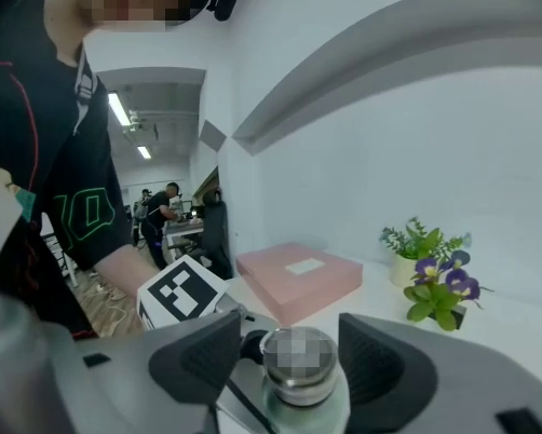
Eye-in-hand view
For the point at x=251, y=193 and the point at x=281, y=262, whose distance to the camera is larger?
the point at x=251, y=193
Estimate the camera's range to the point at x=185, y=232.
189 cm
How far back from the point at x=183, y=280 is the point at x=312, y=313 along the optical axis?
15 cm
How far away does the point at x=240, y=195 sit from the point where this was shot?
125 cm
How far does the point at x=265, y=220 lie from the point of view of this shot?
121 cm
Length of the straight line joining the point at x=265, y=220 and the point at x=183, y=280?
106 cm
